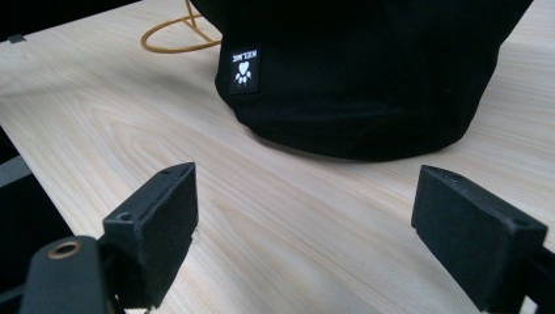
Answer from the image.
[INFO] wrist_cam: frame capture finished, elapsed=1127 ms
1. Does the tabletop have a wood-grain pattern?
Yes, it does.
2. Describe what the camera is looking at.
A black fabric item with a small logo patch sits on a pale wood-grain surface, with a yellowish cord lying behind it. Two dark gripper fingers reach in from the lower left and lower right, and a dark area shows past the surface on the left.
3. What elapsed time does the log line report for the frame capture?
1127 ms
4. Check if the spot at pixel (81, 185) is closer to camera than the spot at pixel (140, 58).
yes
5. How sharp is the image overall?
It is a little soft and grainy, but the main shapes are easy to make out.
